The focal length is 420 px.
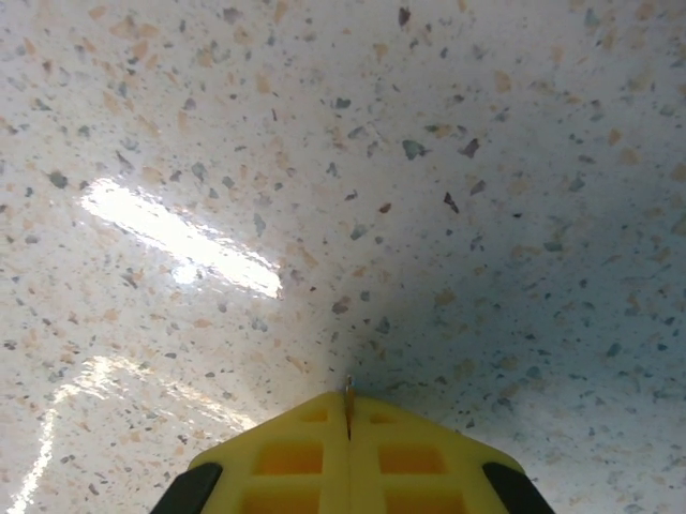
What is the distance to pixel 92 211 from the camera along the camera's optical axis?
3.37 inches

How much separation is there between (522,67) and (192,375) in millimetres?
92

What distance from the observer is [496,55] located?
0.068 meters

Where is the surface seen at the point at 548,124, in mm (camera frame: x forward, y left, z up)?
(71, -35, 23)

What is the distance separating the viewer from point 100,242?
8.8cm

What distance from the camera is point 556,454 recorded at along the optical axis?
0.309ft

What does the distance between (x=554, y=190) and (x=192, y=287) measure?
0.074 metres

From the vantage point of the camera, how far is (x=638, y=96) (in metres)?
0.068

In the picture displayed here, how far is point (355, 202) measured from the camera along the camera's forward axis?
79mm

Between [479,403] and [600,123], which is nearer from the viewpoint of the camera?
[600,123]

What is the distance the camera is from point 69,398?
0.342ft

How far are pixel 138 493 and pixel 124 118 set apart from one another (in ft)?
0.322

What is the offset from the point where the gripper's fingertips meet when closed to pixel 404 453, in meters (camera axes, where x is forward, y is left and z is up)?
(-0.021, -0.009, 0.001)

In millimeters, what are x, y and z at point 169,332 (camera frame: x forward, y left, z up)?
(94, 39, -16)

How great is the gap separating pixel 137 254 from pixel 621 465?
116 mm

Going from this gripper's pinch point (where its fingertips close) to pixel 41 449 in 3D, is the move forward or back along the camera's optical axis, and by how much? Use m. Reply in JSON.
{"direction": "forward", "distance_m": 0.019}

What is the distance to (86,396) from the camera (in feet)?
0.339

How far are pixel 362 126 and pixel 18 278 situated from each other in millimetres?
83

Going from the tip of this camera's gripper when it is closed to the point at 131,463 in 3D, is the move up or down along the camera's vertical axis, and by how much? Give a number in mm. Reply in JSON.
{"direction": "down", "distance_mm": 19}

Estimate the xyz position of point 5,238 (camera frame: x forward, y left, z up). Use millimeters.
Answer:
(90, 73, 5)

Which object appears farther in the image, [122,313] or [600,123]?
[122,313]

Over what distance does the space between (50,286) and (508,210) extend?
0.098 meters

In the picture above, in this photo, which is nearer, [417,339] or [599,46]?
[599,46]

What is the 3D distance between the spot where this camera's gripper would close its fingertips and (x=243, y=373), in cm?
2.6

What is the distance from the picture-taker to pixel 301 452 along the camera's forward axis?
2.85 inches
